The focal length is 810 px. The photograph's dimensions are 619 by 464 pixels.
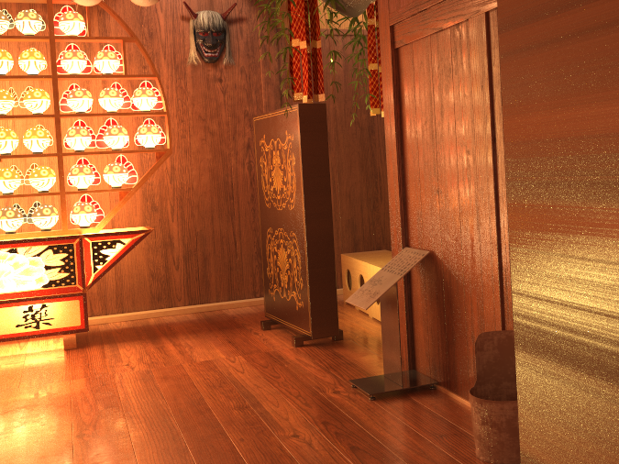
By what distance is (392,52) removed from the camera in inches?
134

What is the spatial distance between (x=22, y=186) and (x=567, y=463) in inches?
211

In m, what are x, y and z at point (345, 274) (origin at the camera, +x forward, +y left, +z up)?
(5.48, -0.24, -0.29)

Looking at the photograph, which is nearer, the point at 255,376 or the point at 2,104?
the point at 255,376

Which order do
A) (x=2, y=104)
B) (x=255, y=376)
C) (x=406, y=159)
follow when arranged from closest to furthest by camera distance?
(x=406, y=159) → (x=255, y=376) → (x=2, y=104)

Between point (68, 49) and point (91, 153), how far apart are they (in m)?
0.63

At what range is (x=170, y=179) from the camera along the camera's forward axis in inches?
220

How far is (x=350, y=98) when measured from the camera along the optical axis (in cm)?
591

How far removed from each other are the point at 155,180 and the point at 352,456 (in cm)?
335

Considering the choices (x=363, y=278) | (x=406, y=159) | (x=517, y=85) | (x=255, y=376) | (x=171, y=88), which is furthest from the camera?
(x=171, y=88)

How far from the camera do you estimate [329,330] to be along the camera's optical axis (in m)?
4.23

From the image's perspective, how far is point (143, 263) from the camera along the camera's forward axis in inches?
220

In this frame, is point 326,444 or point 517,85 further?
point 326,444

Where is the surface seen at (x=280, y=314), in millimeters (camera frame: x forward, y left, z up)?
(4662, 159, -465)

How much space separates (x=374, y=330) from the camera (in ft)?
14.9

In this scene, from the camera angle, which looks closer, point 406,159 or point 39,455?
point 39,455

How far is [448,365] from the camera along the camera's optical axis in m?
3.17

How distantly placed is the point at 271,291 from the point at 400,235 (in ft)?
4.82

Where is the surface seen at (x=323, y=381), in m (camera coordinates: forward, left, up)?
(3.56, -0.06, -0.64)

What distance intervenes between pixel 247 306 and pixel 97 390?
2005 mm

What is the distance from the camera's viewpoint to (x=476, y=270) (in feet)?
9.43

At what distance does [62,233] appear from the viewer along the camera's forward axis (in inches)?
190

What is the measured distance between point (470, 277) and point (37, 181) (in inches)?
112
